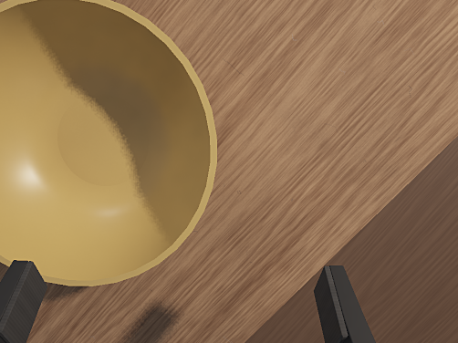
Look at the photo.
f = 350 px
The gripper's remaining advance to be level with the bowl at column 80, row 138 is 8.7 cm.
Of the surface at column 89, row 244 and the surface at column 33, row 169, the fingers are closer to the surface at column 89, row 244.
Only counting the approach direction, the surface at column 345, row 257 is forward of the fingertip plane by 5.0 cm.
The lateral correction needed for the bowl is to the left.
